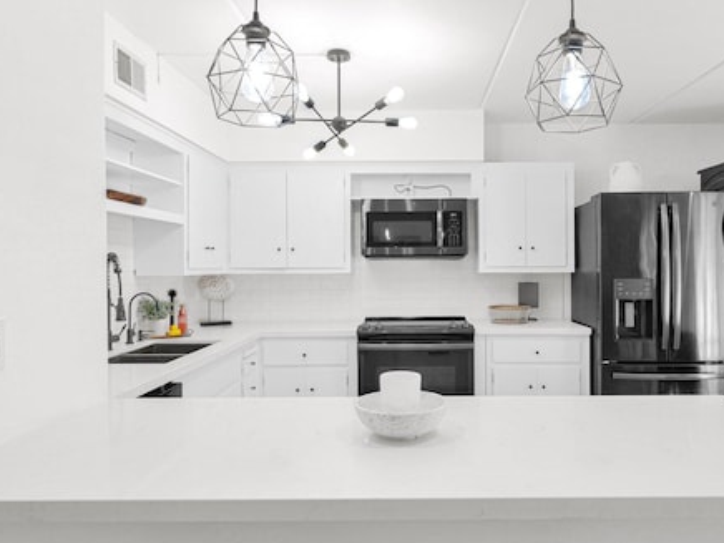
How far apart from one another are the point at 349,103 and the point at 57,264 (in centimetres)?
287

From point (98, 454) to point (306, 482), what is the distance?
0.48m

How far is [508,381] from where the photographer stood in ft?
13.1

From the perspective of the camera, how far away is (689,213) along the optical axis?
3.59m

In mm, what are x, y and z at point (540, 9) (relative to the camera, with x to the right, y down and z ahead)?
(796, -1167, 2597)

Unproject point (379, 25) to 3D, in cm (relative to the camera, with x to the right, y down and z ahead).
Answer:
(9, -116, 282)

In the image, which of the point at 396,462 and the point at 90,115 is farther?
the point at 90,115

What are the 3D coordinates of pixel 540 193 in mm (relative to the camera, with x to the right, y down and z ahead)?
(1295, -564, 4224)

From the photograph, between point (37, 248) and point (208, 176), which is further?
point (208, 176)

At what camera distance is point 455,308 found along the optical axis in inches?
183

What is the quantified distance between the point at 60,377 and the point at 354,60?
232cm

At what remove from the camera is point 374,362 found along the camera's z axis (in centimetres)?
403

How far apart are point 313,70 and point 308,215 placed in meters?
1.18

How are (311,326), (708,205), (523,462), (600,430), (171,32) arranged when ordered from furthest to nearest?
(311,326), (708,205), (171,32), (600,430), (523,462)

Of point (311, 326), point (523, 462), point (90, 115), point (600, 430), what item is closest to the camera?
point (523, 462)

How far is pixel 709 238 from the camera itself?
357 cm

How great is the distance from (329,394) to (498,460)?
118 inches

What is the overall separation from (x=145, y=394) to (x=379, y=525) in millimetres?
1471

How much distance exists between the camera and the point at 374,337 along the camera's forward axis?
4039mm

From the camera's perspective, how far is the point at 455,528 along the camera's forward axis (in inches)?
49.2

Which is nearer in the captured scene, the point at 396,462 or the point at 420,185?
the point at 396,462

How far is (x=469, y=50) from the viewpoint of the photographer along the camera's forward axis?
10.3 ft

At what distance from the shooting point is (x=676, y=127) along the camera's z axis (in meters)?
4.54
